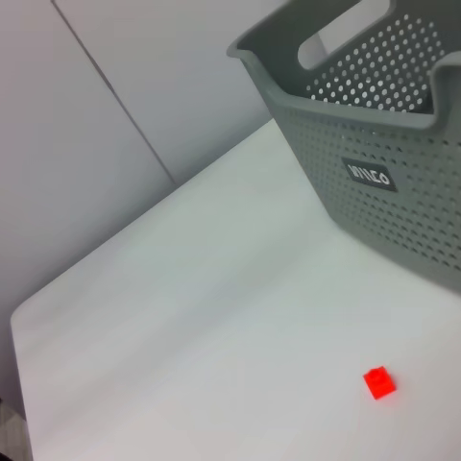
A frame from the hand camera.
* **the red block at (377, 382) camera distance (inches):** 15
